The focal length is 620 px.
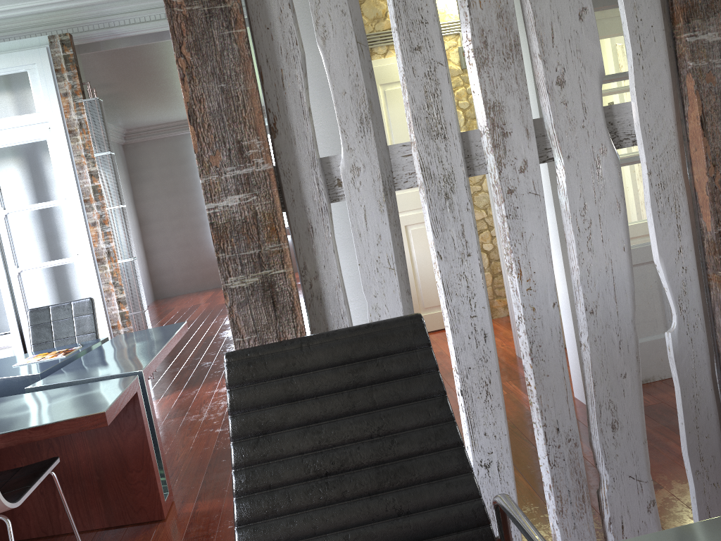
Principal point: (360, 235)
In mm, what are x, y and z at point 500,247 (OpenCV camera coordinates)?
(918, 79, 4097)

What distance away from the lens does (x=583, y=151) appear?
1641mm

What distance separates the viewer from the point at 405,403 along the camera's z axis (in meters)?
1.27

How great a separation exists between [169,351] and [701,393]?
2639 mm

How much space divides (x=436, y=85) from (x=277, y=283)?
0.64m

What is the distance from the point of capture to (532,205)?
1.63 metres

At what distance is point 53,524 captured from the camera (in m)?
2.83

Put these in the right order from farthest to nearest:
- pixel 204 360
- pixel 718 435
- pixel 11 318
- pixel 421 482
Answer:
pixel 204 360, pixel 11 318, pixel 718 435, pixel 421 482

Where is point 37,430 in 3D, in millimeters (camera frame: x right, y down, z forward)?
(-1193, 718, 2303)

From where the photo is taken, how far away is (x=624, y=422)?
170cm

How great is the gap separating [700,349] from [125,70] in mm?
6472

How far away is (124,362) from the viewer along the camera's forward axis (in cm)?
312

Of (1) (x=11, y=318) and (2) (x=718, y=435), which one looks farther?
(1) (x=11, y=318)

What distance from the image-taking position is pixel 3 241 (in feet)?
14.9

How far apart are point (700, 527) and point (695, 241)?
99 centimetres

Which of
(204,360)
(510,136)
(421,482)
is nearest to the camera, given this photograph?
(421,482)

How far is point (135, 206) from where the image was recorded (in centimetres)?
1096

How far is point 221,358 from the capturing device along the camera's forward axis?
5.68 metres

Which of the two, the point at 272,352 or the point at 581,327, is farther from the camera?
the point at 581,327

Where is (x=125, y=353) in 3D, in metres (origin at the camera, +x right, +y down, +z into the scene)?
(-1.26, 0.63, 3.34)

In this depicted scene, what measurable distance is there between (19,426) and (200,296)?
8144 mm

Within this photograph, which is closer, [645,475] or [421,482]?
[421,482]

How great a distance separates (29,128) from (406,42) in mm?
3874
